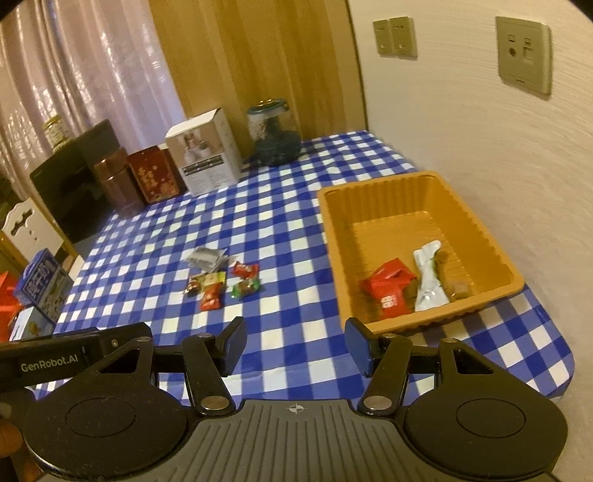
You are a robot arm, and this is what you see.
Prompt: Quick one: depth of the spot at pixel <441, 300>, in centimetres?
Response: 29.4 centimetres

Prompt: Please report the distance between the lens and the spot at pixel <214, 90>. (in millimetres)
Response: 644 millimetres

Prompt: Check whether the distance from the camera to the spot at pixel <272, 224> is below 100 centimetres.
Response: Yes

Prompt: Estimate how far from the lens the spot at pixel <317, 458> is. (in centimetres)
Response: 4.2 centimetres

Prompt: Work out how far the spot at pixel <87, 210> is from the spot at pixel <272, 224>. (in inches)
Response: 33.9 inches

